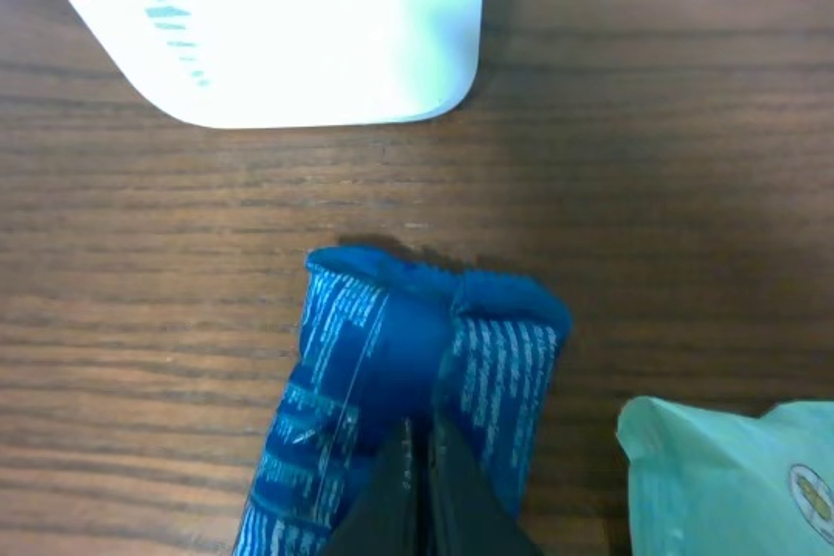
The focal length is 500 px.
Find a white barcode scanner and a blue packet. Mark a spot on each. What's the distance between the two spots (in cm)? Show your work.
White barcode scanner: pixel (237, 62), depth ≈ 12.0 cm
Blue packet: pixel (430, 339), depth ≈ 10.1 cm
Gap in the image plane ≈ 7.8 cm
Depth gap = 12.0 − 10.1 = 1.9 cm
Straight-line distance = √(gap in the image plane² + depth gap²) = √(7.8² + 1.9²) = 8.0 cm
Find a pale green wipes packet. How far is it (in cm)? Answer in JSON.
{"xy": [782, 484], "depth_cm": 8.5}
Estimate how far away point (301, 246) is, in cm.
13.6
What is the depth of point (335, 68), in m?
0.122
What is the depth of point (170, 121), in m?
0.149
